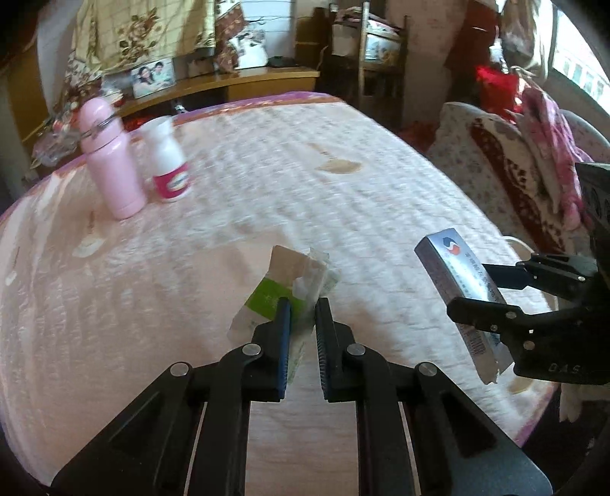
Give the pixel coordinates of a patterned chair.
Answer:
[507,168]

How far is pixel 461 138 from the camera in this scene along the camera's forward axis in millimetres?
686

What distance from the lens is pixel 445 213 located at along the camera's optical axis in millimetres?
283

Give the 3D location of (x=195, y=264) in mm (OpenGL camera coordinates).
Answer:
(-106, -15, -216)

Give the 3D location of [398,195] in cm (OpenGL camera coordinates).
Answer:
(13.4, 7.5, -29.9)

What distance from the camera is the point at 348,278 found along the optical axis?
0.707ft

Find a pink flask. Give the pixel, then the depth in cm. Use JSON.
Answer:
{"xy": [109, 160], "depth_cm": 18.6}

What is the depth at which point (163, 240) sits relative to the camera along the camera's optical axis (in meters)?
0.232

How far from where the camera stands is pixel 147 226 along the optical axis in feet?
0.800

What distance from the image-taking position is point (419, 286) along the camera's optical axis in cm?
21.2

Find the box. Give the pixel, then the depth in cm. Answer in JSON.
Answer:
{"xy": [456, 279], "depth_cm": 12.8}

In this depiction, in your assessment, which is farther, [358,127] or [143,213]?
[358,127]

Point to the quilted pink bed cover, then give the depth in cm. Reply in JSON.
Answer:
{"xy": [343, 198], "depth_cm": 28.5}

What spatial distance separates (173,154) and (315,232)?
0.629ft

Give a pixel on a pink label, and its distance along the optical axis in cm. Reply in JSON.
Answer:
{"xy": [171, 184], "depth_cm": 25.0}

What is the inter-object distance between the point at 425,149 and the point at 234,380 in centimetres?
134.8

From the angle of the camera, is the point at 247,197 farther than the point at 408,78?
No

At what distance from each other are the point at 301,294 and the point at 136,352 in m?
0.167

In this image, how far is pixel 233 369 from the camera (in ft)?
0.213

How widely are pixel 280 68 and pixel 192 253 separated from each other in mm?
1399

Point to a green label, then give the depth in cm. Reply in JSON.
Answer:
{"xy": [284, 294], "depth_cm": 11.9}

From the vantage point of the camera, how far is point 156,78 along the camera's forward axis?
2.834 ft

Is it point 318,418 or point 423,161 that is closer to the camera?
point 318,418
